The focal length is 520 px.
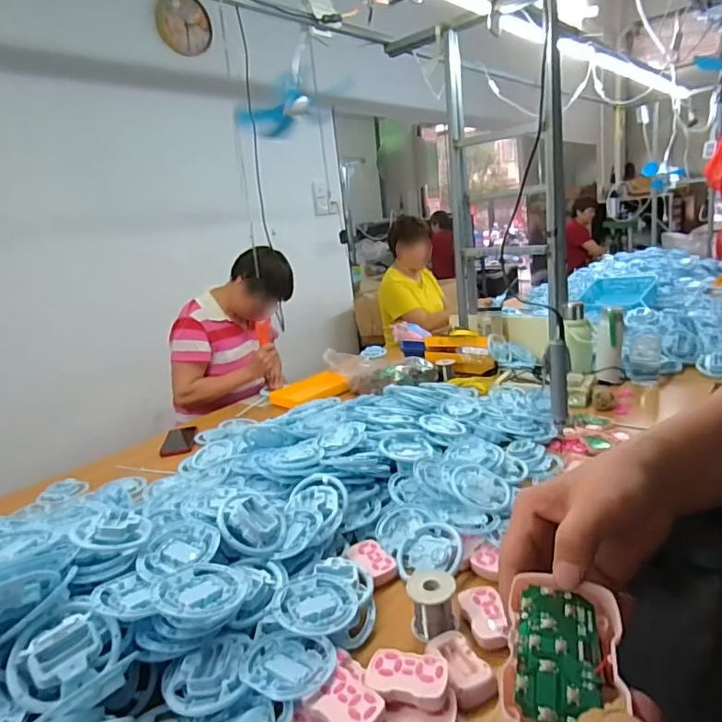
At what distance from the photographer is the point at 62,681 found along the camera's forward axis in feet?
1.81

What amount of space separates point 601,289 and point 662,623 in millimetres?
1488

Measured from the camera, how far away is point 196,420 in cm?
167.9

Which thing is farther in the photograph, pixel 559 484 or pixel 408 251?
pixel 408 251

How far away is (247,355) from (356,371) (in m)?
0.36

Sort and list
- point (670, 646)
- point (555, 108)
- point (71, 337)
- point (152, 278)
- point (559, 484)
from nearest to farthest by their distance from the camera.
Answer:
point (559, 484), point (670, 646), point (555, 108), point (71, 337), point (152, 278)

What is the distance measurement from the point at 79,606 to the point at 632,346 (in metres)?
1.41

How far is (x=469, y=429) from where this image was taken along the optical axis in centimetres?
116.5

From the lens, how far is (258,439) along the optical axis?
3.573 feet

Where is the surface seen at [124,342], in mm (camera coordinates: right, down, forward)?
(-994, -79, 2222)

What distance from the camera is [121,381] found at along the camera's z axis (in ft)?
7.18

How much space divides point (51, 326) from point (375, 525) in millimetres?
1587

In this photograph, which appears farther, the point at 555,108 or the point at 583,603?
the point at 555,108

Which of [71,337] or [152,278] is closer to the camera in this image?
[71,337]

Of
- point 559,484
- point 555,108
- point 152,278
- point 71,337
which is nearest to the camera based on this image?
point 559,484

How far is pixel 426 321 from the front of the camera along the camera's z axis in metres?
2.28

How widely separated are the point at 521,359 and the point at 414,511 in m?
0.90

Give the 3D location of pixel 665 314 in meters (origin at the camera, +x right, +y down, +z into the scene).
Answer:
(1.031, -0.159, 1.718)

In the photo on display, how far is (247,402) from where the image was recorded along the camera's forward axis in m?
1.68

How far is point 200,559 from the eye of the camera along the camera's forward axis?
683mm

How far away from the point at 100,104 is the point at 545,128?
160.2 cm

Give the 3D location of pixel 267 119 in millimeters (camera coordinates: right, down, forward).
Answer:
(-311, -809, 1718)

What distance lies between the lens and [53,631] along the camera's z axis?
57.7 cm
